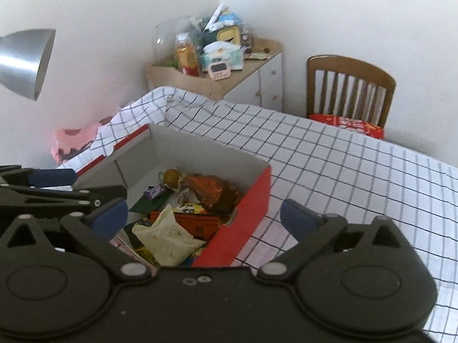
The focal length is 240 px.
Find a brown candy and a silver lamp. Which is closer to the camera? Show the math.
Brown candy: pixel (214, 192), depth ≈ 35.6 cm
Silver lamp: pixel (15, 60), depth ≈ 27.8 cm
Depths: 27.8 < 35.6
Answer: silver lamp
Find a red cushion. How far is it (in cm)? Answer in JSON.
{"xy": [358, 126], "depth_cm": 81.0}
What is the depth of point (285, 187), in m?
0.43
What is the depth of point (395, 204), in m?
0.34
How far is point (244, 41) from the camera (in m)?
1.06
